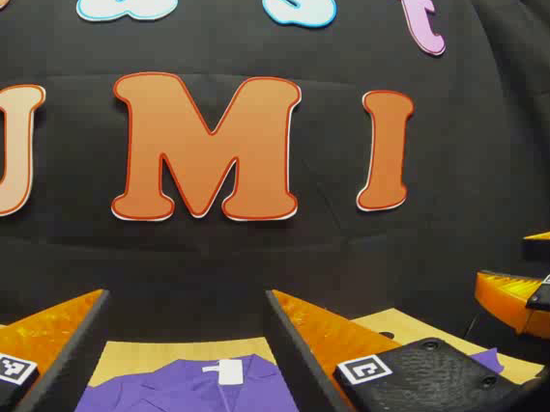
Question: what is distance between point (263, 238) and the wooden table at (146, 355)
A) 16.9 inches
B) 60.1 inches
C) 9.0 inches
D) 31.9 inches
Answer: A)

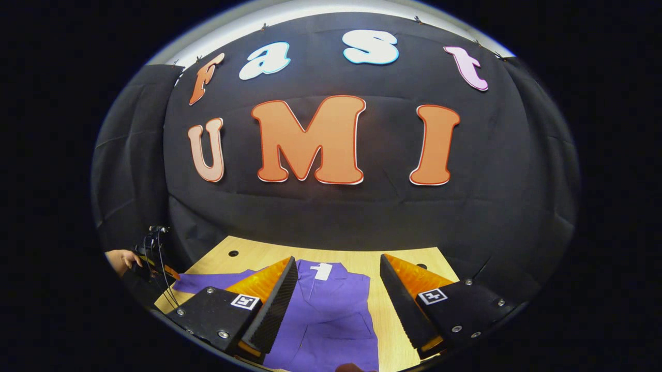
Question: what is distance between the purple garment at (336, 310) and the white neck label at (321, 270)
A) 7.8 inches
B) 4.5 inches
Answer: A)

